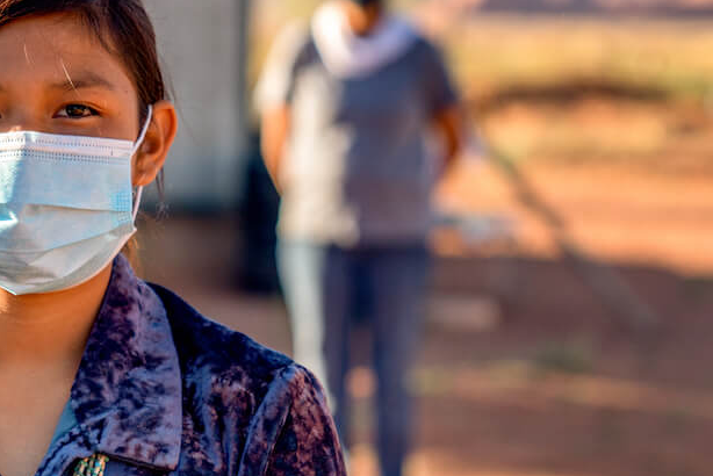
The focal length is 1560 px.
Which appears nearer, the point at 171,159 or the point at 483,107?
the point at 171,159

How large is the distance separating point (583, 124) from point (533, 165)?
6167 millimetres

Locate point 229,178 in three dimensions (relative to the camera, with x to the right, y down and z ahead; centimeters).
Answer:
(-89, -42, 1090)

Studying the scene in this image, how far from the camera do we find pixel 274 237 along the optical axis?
10.7 m

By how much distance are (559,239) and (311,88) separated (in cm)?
539

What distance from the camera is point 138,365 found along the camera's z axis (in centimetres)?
177

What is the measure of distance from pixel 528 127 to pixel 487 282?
17.1 meters

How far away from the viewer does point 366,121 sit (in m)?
5.17

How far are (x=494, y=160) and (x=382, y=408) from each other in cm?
462

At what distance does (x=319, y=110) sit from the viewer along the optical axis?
5.24 meters

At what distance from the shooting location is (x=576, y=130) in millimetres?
28193

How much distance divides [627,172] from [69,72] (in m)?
21.0

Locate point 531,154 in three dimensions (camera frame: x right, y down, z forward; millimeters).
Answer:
(2692, -1293, 24785)

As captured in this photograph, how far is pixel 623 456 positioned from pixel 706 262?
6.69 m

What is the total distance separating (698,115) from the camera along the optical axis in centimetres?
3077

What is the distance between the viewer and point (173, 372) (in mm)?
1774

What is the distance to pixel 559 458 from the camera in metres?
7.46

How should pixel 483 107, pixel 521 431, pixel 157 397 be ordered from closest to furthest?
pixel 157 397, pixel 521 431, pixel 483 107

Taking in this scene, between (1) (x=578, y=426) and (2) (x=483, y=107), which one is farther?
(2) (x=483, y=107)

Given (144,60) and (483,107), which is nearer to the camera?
(144,60)

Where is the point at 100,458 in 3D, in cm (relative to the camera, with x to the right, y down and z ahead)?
(-28, 24, 170)

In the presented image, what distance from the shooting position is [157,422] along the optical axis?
1.71 metres

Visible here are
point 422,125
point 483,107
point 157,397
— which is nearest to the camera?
point 157,397
